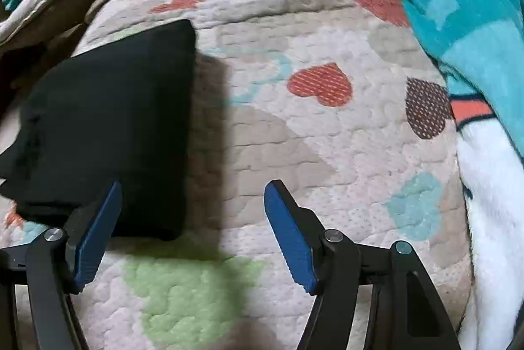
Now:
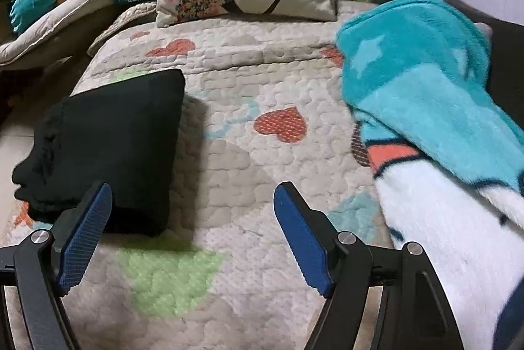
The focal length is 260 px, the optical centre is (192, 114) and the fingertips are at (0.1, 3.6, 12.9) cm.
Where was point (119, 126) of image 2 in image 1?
[115, 95]
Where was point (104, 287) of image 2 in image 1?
[108, 307]
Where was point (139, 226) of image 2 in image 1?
[149, 228]
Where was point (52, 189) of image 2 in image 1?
[39, 183]
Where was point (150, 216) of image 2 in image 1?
[161, 214]
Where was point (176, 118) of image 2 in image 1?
[189, 82]
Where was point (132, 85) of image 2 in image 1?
[130, 45]
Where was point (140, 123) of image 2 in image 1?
[142, 92]
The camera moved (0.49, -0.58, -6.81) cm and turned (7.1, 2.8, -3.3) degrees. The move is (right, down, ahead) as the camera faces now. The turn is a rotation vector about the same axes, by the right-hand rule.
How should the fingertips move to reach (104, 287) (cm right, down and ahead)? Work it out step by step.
In image 1: (108, 307)
Lens distortion: too large to triangulate
Estimated depth ≈ 19.0 cm
Right of the camera ≈ -8.1 cm
Down from the camera ≈ 15.9 cm
From the fingertips = (right, down, depth) - fingertips = (-8.1, 15.9, 19.0) - (0.1, 3.6, 12.9) = (-8.2, 12.3, 6.1) cm
Is that point where the fingertips would close? no
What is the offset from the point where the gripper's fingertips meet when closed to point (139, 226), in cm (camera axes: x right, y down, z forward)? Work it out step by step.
In image 1: (149, 228)
Lens distortion: small
Corrected for the turn = (149, 228) rotated by (-7.1, -2.8, 3.3) degrees = (125, 267)
Shift in y = 267 - 226 = 41 px
Pixels from centre = 267 - 114 = 153 px
Depth = (focal length · move down - pixels from centre · move ahead) / shift = (260 · (-0.58) - 153 · (-6.81)) / 41 = (-150.8 - (-1041.93)) / 41 = 891.13 / 41 = 21.7 cm
Right of the camera ≈ -4.8 cm
Down from the camera ≈ 10.2 cm
From the fingertips = (right, down, depth) - fingertips = (-4.8, 10.2, 21.7) - (0.1, 3.6, 12.9) = (-4.9, 6.6, 8.8) cm
Is that point where the fingertips would close? no
